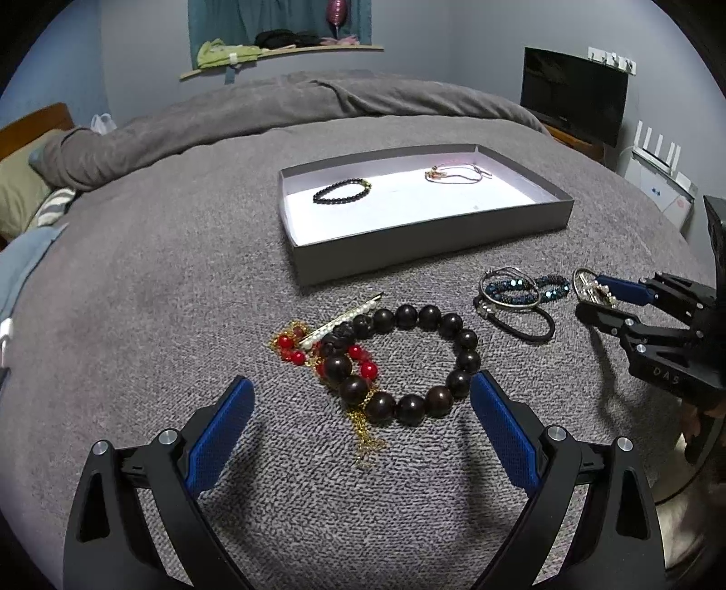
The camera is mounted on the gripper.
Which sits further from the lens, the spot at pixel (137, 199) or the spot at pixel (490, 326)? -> the spot at pixel (137, 199)
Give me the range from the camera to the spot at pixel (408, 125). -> 0.563 m
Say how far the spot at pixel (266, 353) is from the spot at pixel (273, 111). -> 0.714 m
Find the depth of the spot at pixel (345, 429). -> 0.123 m
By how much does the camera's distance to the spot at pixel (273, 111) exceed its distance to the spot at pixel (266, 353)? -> 0.436 m
